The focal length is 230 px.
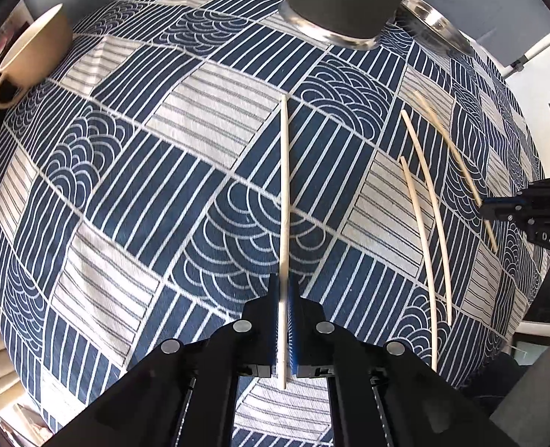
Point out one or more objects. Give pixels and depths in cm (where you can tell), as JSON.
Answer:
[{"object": "metal dish", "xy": [438, 27]}, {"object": "beige cup", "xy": [32, 57]}, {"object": "chopstick", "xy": [284, 191], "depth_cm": 13.6}]

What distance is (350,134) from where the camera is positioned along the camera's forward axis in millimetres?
152

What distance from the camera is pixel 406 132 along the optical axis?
16.4 cm

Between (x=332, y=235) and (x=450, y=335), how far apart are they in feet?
0.50

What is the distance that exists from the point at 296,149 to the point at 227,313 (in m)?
0.11

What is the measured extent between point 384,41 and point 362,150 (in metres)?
0.19

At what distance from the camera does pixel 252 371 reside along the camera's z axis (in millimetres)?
65

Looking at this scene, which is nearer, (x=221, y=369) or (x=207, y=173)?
(x=221, y=369)

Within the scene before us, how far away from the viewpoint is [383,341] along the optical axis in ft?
0.43

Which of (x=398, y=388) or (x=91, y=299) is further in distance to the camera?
(x=91, y=299)

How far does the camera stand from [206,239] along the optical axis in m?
0.12

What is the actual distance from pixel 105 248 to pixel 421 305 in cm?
22.2

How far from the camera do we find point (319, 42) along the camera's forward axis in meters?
0.17

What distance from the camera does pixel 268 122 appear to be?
0.467 ft

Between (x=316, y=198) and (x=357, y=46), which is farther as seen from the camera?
(x=357, y=46)

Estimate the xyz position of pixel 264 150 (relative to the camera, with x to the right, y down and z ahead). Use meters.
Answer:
(-0.007, -0.046, 0.139)

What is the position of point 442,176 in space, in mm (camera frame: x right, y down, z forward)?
(151, -43, 164)

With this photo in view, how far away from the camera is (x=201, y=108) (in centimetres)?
13.6
